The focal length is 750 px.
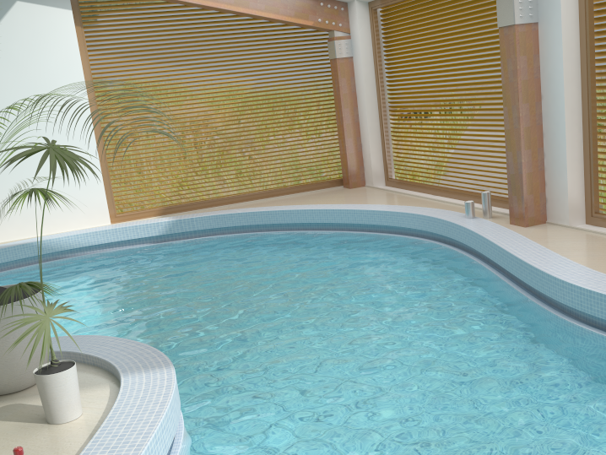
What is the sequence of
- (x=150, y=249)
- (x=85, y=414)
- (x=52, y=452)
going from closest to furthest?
(x=52, y=452) → (x=85, y=414) → (x=150, y=249)

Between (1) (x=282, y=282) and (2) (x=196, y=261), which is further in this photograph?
(2) (x=196, y=261)

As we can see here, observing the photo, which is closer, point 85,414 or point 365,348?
point 85,414

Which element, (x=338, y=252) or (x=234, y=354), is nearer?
(x=234, y=354)

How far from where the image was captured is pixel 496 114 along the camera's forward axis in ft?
32.1

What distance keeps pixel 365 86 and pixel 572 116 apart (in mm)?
5062

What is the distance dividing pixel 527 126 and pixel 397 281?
2.27 meters

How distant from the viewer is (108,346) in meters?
5.65

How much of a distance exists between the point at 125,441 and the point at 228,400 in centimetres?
130

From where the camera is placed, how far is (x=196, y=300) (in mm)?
7954

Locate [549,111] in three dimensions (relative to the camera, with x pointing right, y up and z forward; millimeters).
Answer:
(2672, 1260, 8053)

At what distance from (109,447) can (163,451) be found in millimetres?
339

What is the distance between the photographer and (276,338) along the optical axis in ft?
21.0

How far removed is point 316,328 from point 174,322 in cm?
154

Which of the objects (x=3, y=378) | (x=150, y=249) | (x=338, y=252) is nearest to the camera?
(x=3, y=378)

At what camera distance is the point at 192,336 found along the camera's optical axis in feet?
22.1

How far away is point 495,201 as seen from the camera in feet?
31.9

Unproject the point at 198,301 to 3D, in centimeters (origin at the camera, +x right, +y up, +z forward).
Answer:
(-109, -78, 787)

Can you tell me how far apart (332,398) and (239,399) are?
2.18 feet

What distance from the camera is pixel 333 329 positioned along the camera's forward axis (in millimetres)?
6442

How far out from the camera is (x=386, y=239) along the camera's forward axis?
9805mm

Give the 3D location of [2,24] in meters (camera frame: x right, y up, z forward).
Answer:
(-4.32, 2.92, 11.13)

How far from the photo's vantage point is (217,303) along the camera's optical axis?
772 cm
